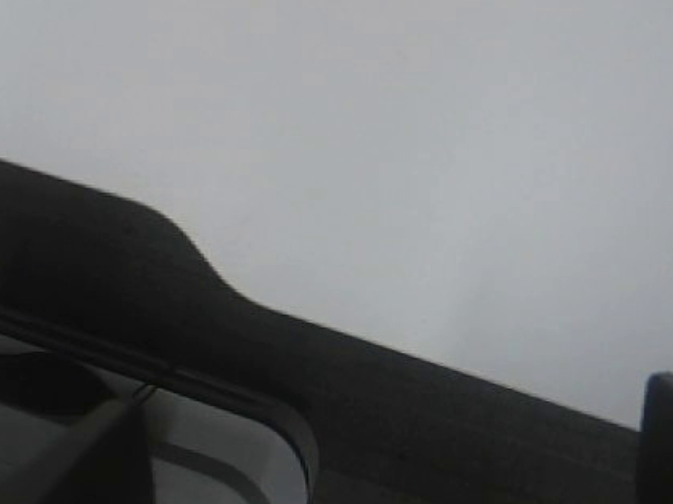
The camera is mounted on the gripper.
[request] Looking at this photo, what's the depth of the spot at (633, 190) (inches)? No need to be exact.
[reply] 12
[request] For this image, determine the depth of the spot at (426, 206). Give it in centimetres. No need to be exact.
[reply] 31
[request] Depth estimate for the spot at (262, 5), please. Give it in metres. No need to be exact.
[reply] 0.32
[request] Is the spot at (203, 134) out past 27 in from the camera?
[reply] no
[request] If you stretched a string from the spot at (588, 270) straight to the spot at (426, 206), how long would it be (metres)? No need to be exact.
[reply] 0.07
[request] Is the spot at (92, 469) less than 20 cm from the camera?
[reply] yes
